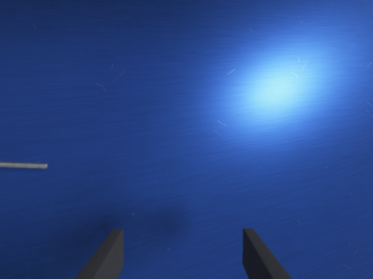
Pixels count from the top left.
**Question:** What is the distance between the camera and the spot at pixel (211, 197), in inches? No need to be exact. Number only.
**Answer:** 8

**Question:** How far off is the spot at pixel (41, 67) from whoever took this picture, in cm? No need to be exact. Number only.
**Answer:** 18

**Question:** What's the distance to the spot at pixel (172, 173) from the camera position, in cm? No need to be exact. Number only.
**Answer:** 19

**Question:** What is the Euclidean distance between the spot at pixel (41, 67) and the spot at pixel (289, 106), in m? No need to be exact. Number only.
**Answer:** 0.22

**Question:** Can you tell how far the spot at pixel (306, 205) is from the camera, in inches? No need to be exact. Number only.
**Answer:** 9

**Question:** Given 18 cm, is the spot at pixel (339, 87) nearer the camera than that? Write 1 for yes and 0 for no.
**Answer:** 0

